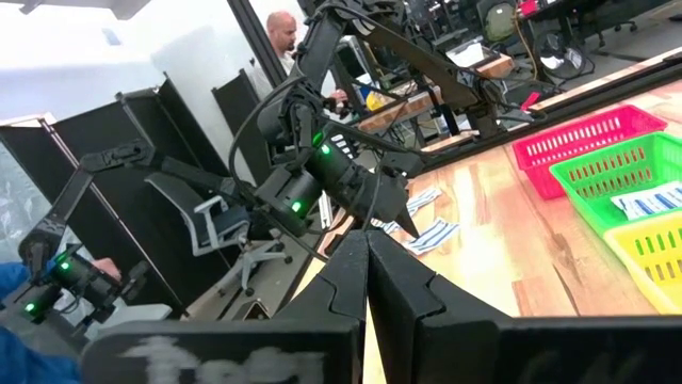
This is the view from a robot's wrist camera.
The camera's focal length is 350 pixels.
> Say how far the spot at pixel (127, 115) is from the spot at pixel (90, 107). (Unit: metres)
~0.288 metres
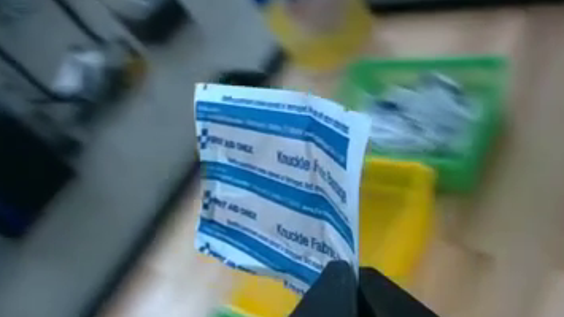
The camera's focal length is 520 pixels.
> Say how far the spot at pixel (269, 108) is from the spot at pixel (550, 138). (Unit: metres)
~0.338 metres
